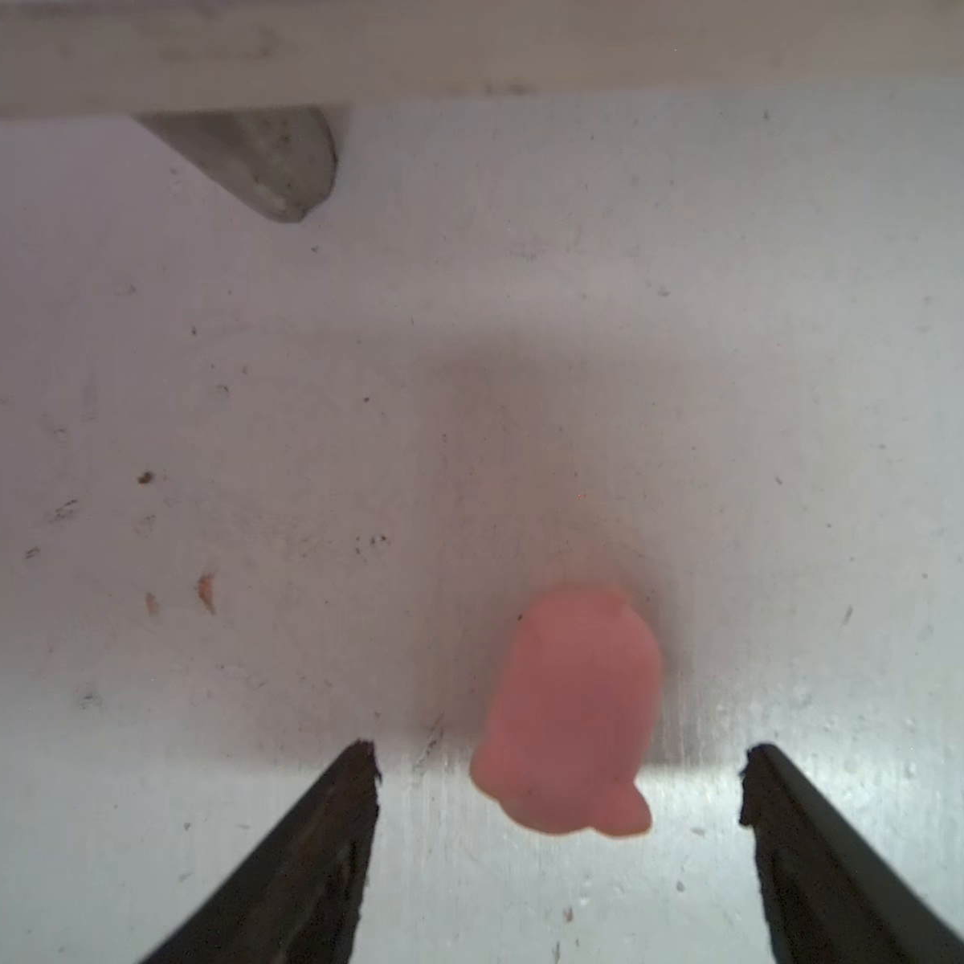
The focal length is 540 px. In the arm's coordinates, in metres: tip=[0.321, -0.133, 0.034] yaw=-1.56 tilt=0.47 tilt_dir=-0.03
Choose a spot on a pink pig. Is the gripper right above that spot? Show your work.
Pink pig: at (567, 717)
Spot straight below the gripper: (558, 776)
Error right in the picture ~ 0.001 m
Error up in the picture ~ 0.010 m
Picture right, in the arm's axes = (cos(yaw), sin(yaw)) = (cos(-1.56), sin(-1.56)) = (0.011, -1.000)
Picture up, in the arm's axes = (-sin(yaw), cos(yaw)) = (1.000, 0.011)
Move = error right * picture right + error up * picture up = 0.001 * (0.011, -1.000) + 0.010 * (1.000, 0.011) = (0.010, -0.001) m
New position = tip + move = (0.321, -0.133) + (0.010, -0.001) = (0.331, -0.134) m
Length of the move = sqrt(0.010**2 + (-0.001)**2) = 0.010 m
Lined up (within 0.02 m)? 0.010 < 0.02, so yes
